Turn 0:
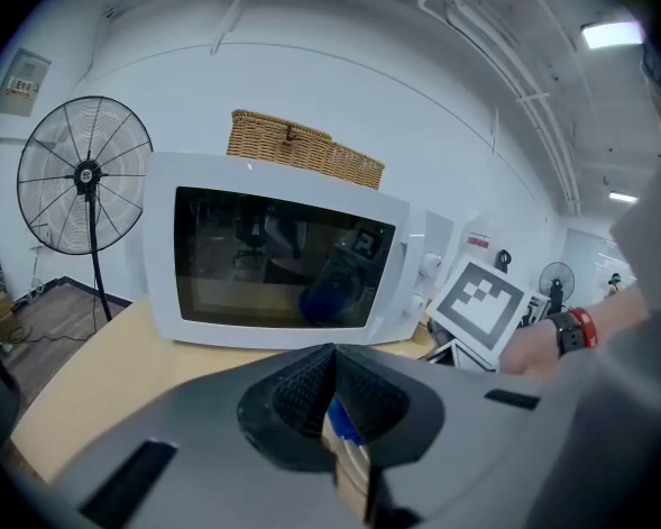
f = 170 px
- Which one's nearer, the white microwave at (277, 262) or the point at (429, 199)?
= white microwave at (277, 262)
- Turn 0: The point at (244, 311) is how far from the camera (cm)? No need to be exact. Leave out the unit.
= 20
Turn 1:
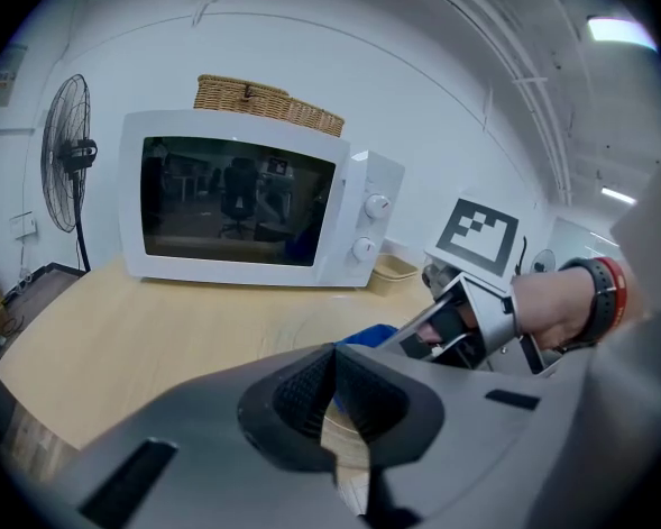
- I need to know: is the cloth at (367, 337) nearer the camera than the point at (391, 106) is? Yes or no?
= Yes.
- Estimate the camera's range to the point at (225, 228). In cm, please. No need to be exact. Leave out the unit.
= 21
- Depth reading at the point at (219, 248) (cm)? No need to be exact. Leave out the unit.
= 22
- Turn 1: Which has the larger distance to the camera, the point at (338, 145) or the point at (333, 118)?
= point at (333, 118)
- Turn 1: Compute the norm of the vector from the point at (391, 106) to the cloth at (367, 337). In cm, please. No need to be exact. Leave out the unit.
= 149
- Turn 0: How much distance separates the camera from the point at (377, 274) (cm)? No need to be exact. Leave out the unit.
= 24
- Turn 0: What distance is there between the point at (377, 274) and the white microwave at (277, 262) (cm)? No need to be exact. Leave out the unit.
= 14
